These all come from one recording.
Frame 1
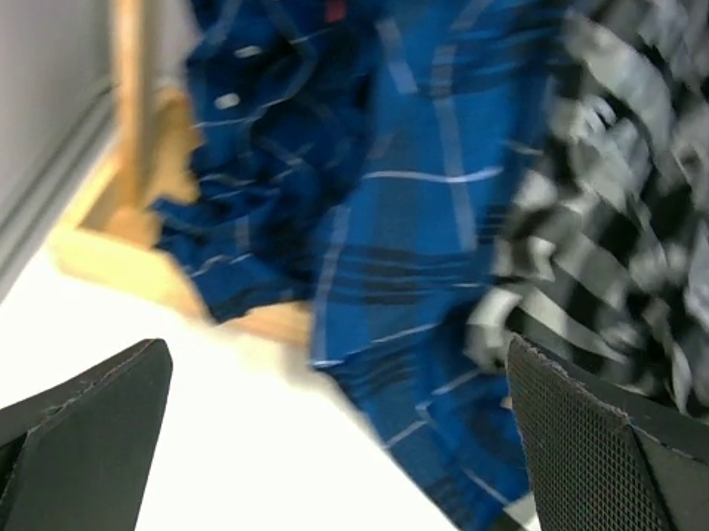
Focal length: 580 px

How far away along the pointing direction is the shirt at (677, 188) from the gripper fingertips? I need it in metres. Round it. Around 0.27 meters.
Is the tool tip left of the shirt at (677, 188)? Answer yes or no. Yes.
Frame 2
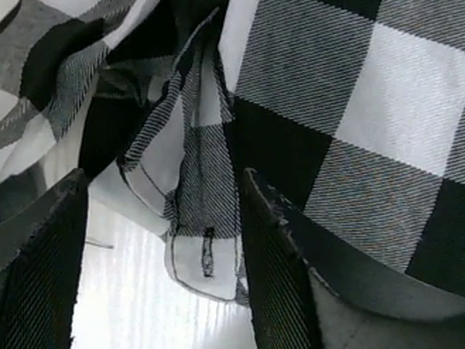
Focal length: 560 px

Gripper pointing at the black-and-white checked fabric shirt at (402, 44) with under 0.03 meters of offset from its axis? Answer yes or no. No.
